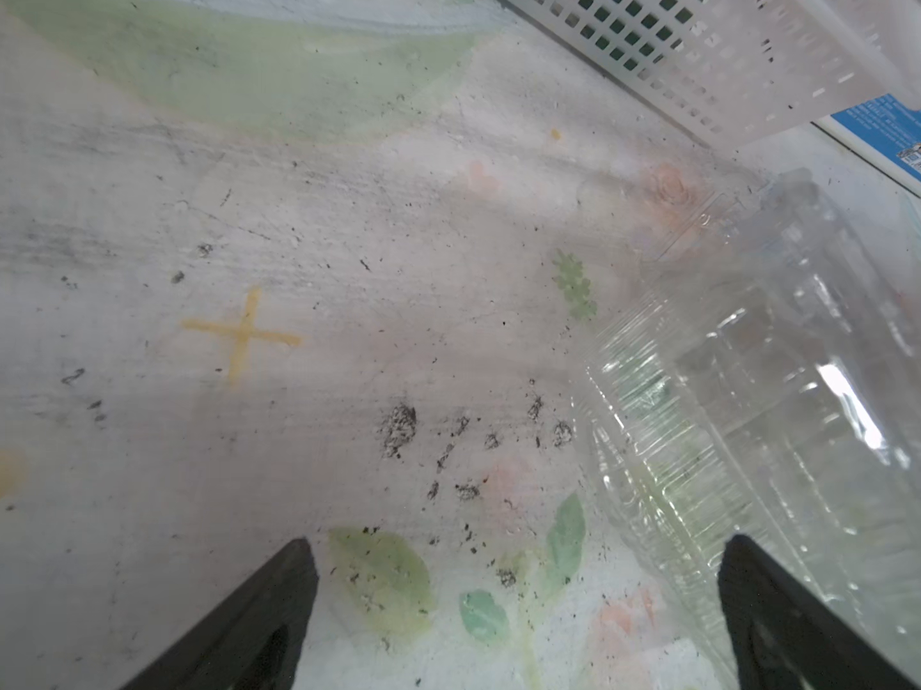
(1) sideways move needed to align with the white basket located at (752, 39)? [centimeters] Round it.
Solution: Should be 11 cm right.
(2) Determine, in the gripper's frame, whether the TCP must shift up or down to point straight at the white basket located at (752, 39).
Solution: You'd move up.
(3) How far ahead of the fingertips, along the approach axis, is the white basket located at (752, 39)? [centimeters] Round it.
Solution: 19 cm more.
